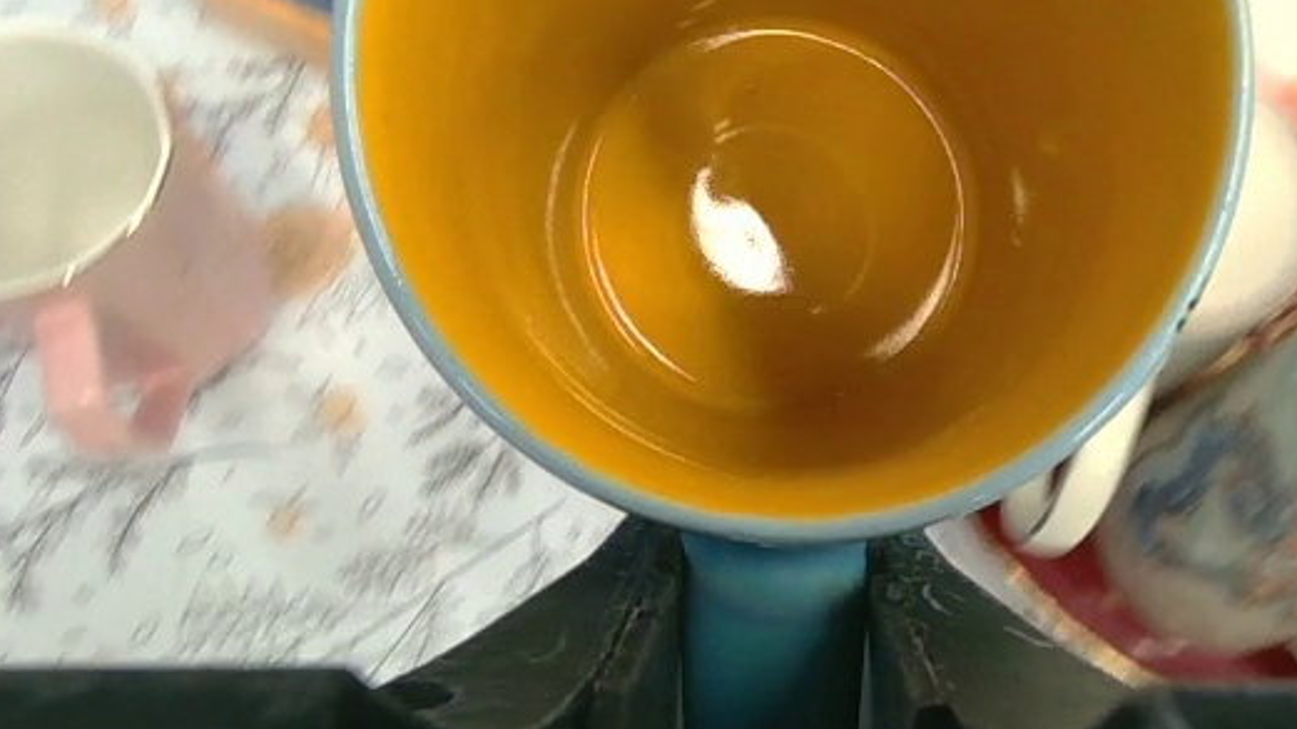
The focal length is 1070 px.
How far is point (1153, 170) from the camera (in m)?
0.105
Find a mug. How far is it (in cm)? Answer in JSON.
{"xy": [795, 73], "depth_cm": 14.6}
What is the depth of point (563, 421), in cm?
10.3
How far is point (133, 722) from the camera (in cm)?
3.3
